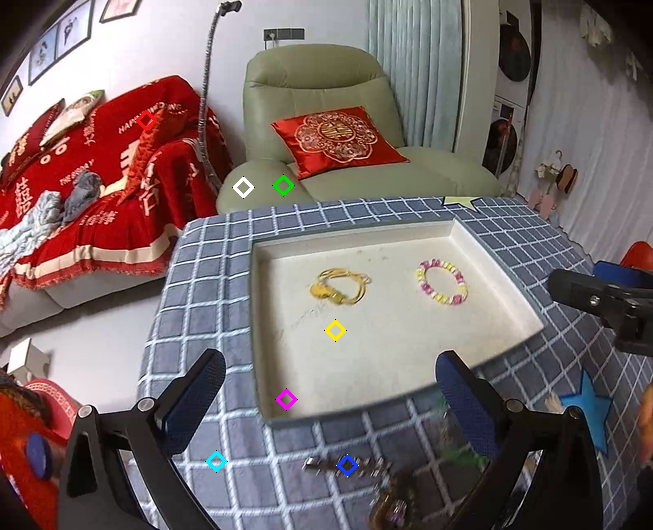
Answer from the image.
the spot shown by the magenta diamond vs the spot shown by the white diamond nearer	the spot shown by the magenta diamond
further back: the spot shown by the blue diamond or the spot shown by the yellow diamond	the spot shown by the yellow diamond
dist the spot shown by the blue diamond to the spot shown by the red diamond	153.1 cm
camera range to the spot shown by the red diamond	85.0 cm
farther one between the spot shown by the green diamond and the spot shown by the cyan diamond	the spot shown by the green diamond
